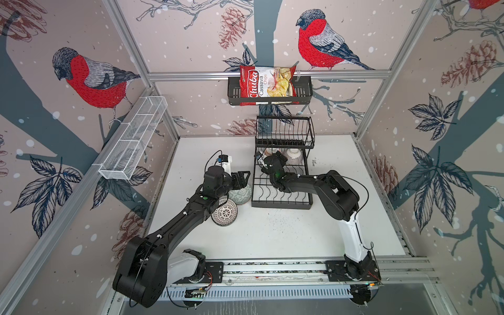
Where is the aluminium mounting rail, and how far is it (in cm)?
(420, 271), 76.0 cm
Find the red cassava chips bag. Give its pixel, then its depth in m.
(254, 81), 0.882 m
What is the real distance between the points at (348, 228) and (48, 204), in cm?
85.2
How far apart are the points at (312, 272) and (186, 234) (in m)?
0.535
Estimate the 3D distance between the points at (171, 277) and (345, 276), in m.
0.623
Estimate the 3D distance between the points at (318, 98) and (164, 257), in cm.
101.2
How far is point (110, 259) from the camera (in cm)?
72.7
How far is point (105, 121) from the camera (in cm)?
72.2
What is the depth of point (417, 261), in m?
0.788
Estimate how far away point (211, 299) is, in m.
0.704
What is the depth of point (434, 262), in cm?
77.2
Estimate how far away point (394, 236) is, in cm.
84.2
